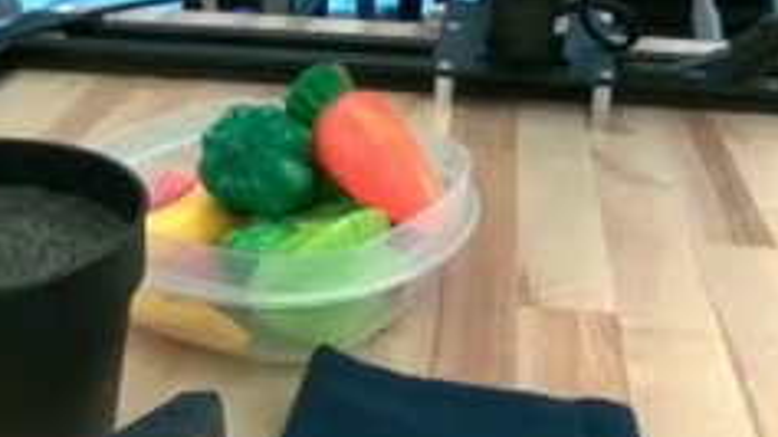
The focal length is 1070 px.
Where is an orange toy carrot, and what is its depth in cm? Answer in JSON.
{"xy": [366, 142], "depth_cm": 44.8}
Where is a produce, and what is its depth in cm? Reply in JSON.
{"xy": [254, 169], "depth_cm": 44.3}
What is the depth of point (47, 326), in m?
0.28
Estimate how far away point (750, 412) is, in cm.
40.7
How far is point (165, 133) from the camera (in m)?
0.65
